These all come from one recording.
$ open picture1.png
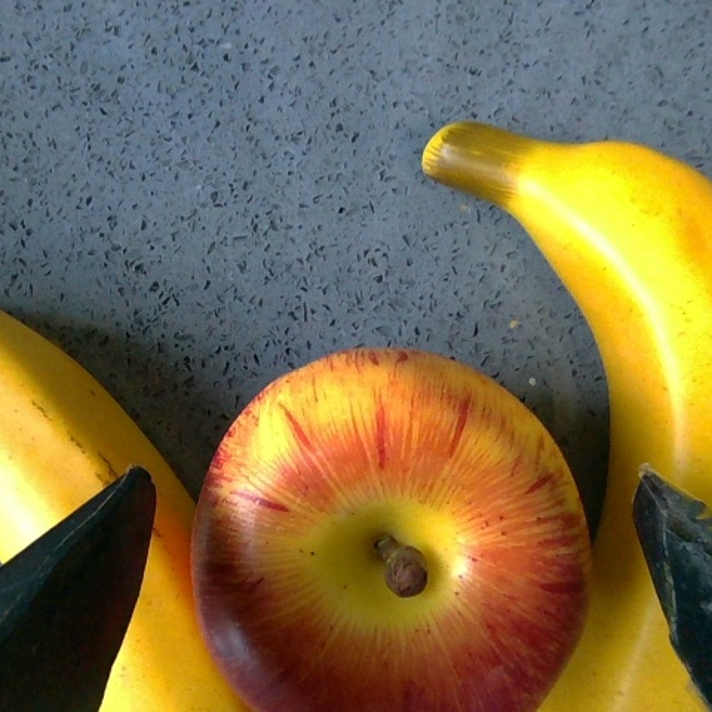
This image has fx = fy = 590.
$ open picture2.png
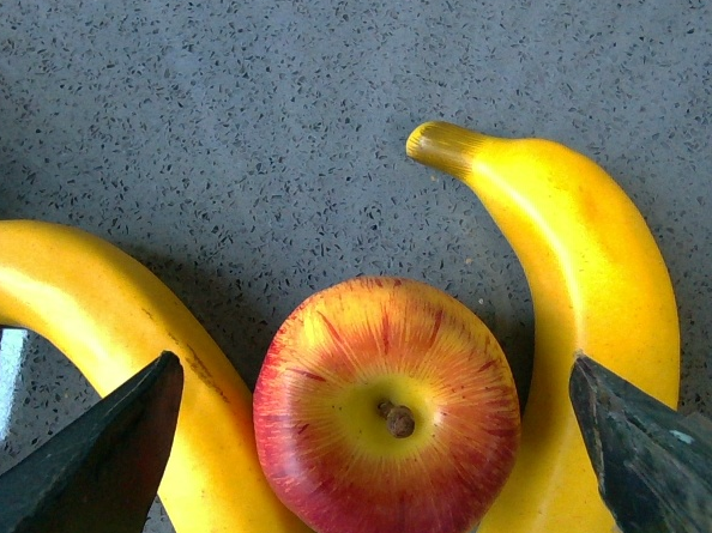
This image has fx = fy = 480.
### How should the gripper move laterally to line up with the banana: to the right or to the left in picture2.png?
Right.

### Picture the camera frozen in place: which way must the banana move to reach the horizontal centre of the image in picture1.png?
Right.

